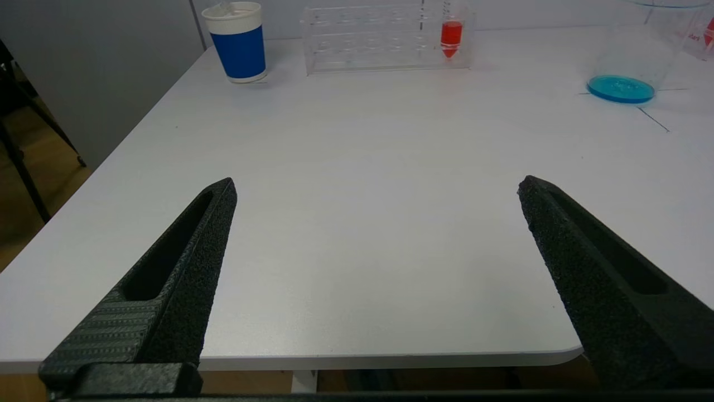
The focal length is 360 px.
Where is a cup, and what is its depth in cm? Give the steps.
Pixel: (234, 20)
Opposite edges: (217, 50), (262, 31)
Apparent span = sqrt((262 - 217)^2 + (50 - 31)^2) = 49 px
Physical span: about 6.8 cm
Distance from the camera = focal length * physical span / apparent span = 360 * 6.8 / 49 = 50.0 cm
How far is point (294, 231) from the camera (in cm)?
29.3
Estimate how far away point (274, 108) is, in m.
0.458
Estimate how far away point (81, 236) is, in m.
0.300
